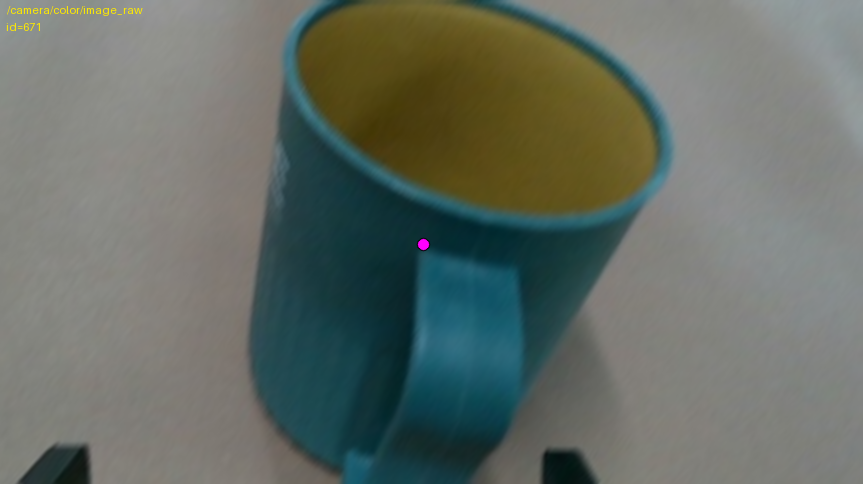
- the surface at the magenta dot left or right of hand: Right
